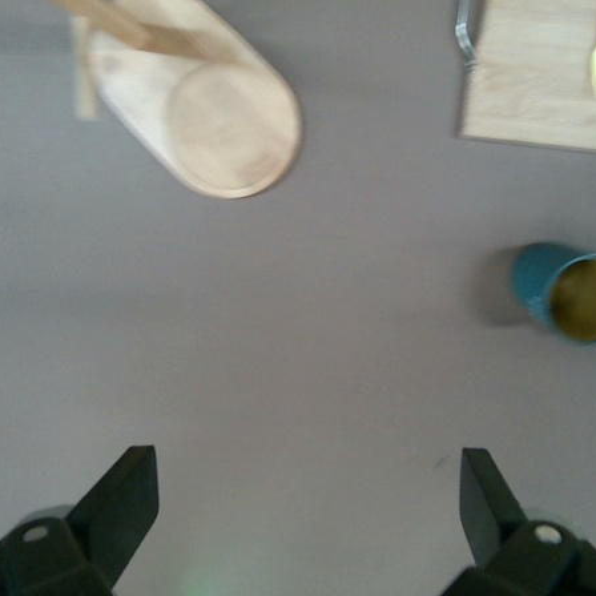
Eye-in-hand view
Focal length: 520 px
> Which side should I shove the cup @ (578,293) from, left or right, so it slides out of the frame across the more distant side edge?
right
> Which side, right or left, should the arm veer to avoid clipping the cup @ (578,293)?
left
